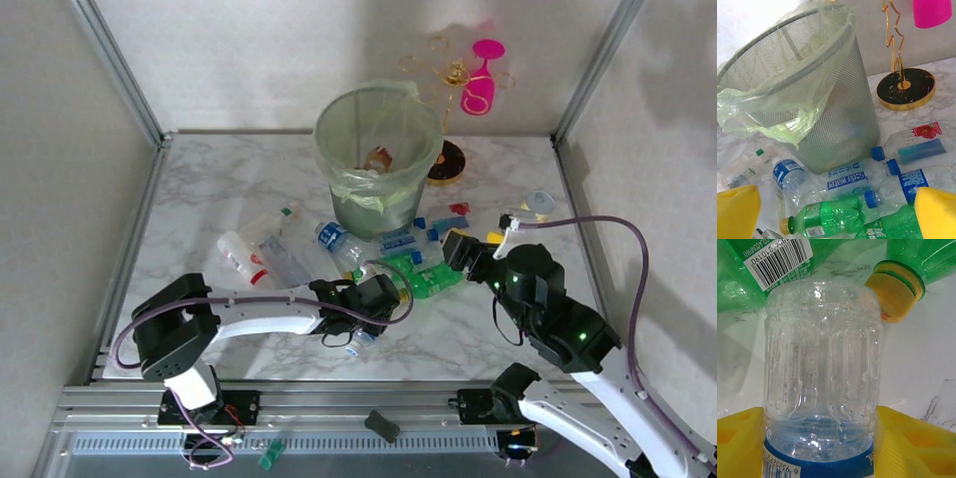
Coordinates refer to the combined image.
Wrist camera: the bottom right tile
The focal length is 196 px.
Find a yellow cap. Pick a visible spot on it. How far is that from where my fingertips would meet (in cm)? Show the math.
Where the fingertips would meet: pixel (818, 418), depth ≈ 9.5 cm
Yellow cap: pixel (894, 294), depth ≈ 10.3 cm
Forward = object depth − fingertip depth = 10.3 − 9.5 = 0.8 cm
Right of the fingertips ≈ 4.0 cm
Down from the fingertips ≈ -6.3 cm
Total distance = √(forward² + right² + down²) = √(0.8² + 4.0² + (-6.3)²) = 7.5 cm
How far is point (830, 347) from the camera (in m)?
0.082
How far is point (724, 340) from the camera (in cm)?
13.2
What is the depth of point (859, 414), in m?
0.082
